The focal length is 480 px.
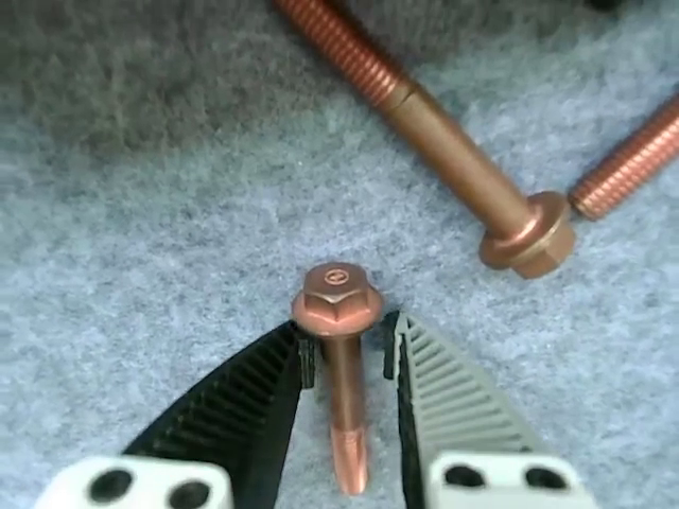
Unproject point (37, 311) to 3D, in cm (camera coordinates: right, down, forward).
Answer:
(-6.9, 1.5, 11.4)

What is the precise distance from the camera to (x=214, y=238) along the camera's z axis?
0.342ft

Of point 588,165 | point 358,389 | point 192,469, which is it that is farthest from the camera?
point 358,389

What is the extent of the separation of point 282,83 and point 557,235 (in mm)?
61

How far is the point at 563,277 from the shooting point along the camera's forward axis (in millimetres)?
108

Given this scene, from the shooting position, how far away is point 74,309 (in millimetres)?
113

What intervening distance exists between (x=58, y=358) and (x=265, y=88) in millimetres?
85

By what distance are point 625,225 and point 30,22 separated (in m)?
0.123

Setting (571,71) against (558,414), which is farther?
(558,414)

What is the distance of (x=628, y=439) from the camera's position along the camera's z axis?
0.438 feet

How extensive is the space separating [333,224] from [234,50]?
0.039 metres

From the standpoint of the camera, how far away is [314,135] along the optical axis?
0.308 feet

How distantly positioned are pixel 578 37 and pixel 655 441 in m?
0.113

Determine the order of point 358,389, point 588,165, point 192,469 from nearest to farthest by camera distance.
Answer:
point 192,469 → point 588,165 → point 358,389

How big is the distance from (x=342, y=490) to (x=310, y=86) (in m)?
0.114

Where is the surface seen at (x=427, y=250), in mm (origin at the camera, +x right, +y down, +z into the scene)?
(21, 0, 105)

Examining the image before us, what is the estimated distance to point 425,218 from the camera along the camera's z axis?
0.102 metres

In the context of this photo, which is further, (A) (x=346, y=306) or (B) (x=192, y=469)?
(A) (x=346, y=306)

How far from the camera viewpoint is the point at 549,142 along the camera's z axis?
0.311 feet

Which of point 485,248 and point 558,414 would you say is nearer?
point 485,248

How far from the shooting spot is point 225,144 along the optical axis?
95mm

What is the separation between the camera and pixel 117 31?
0.086 m

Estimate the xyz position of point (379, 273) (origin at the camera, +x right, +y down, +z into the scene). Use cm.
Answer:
(1.1, 0.5, 10.8)
